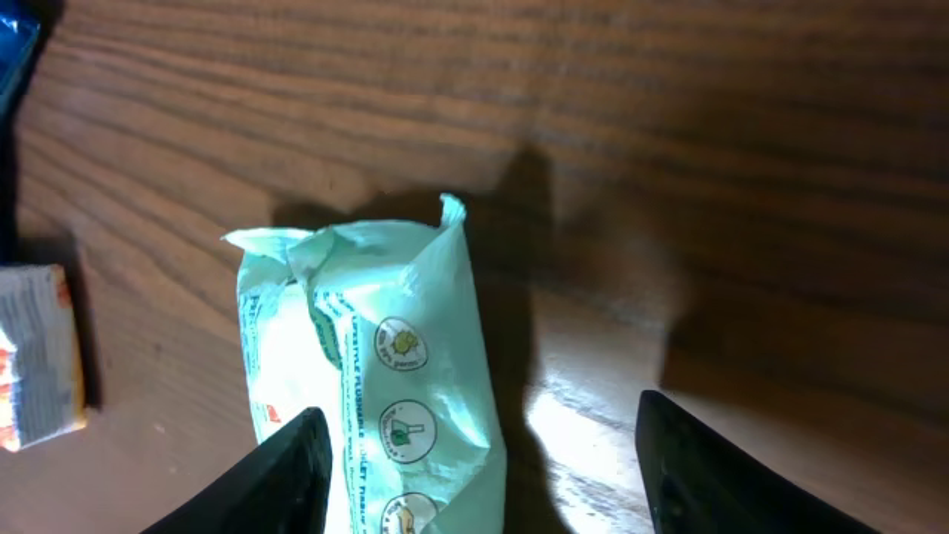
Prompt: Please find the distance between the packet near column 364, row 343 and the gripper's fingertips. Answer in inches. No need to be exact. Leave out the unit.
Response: 1

